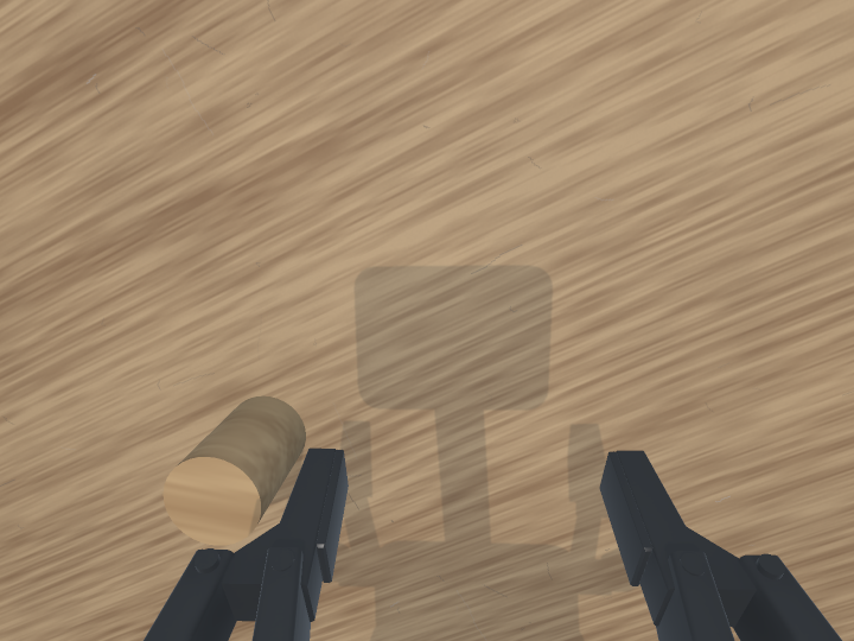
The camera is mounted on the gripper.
1. Work out how far left or right the cylinder is from the claw.
1) left: 6.5 centimeters
2) right: 6.5 centimeters
1) left: 6.5 centimeters
2. Is the separation between the point at (114, 564) and the tool tip below 40 centimeters?
1) Yes
2) No
1) Yes
3. Does the point at (428, 373) lie on the left-hand or right-hand side of the gripper?
1) right
2) left
2) left
4. How far forward until the jaws are level with the point at (428, 373)?
1) 4.7 centimeters
2) 10.4 centimeters
1) 4.7 centimeters
